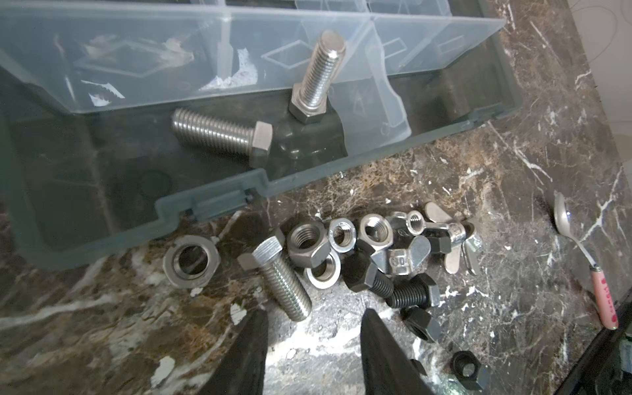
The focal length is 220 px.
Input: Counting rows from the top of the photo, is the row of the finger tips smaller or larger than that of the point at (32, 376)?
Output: Smaller.
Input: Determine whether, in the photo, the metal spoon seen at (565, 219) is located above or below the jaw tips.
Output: Above.
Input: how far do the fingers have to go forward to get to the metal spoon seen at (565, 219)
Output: 16.0 cm.
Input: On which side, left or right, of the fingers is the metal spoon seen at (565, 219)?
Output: Right.
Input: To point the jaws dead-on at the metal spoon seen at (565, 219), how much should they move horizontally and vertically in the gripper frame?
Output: 30.3 cm right / 5.3 cm down.
